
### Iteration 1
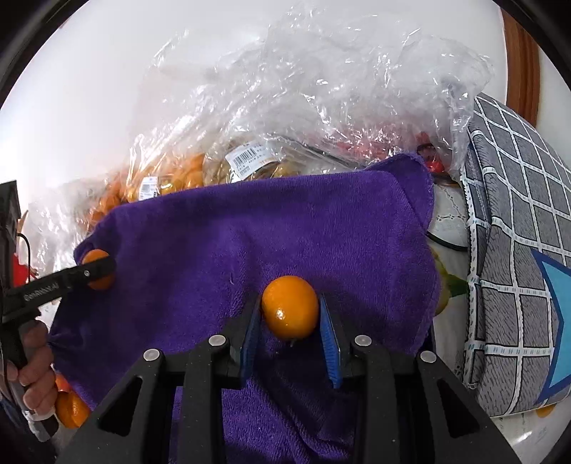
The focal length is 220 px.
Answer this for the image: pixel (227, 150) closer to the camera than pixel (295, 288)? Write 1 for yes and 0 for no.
0

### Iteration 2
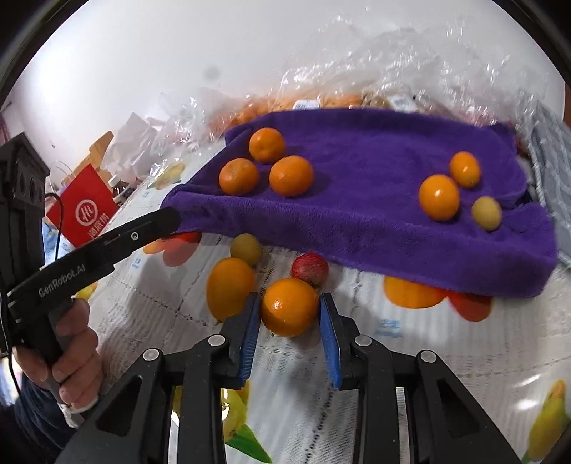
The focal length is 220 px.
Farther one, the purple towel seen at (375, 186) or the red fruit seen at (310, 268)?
The purple towel, I'd say.
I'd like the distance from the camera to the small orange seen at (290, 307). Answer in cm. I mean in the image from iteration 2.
10.3 cm or so.
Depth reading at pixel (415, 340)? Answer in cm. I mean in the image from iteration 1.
Maybe 7.9 cm.
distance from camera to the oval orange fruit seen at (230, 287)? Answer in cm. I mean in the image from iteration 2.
I'd say 13.1 cm.
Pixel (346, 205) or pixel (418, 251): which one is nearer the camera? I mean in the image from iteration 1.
Pixel (418, 251) is nearer.
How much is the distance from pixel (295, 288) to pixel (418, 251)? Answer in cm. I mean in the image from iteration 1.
Straight line: 7.0 cm.
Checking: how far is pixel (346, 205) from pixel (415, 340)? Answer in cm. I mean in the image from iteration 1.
approx 10.6 cm
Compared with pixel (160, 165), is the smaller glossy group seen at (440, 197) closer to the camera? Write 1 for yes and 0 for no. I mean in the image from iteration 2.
1
